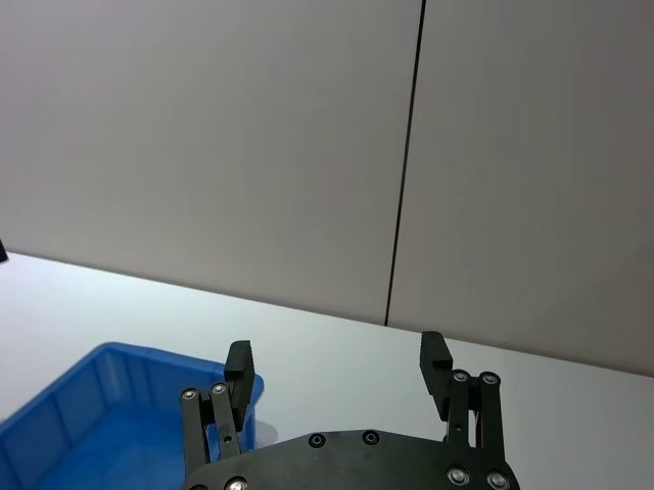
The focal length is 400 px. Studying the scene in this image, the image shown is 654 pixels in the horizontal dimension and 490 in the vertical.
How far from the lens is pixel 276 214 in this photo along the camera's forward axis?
22.03 inches

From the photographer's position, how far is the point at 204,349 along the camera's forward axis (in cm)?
50.9

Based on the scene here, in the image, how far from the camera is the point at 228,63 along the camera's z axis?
495 millimetres

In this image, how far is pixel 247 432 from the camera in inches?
14.28

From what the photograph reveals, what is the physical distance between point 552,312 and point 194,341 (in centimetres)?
45.4

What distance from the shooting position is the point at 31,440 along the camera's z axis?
12.71 inches

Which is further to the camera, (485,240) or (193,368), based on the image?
(485,240)

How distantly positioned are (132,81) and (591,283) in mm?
637

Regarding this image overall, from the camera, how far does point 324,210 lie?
536 mm

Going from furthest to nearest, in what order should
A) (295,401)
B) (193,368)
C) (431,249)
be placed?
(431,249) → (295,401) → (193,368)

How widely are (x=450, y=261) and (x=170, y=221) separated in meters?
0.411

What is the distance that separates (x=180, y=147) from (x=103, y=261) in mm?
263

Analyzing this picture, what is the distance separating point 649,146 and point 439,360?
1.279 feet

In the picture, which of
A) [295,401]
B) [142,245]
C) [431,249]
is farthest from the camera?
[142,245]

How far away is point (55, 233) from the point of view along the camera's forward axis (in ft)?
2.224

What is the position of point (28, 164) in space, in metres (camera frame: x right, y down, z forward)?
(-0.474, -0.129, 0.636)

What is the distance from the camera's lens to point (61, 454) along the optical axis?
35.3 centimetres

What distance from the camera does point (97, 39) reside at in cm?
52.3

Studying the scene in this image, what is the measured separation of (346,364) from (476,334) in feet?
0.610

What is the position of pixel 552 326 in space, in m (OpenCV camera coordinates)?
(0.285, 0.101, 0.502)

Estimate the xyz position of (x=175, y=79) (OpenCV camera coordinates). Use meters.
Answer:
(-0.196, -0.218, 0.524)

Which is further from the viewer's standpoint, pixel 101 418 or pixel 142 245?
pixel 142 245

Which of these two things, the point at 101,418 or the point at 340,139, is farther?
the point at 340,139
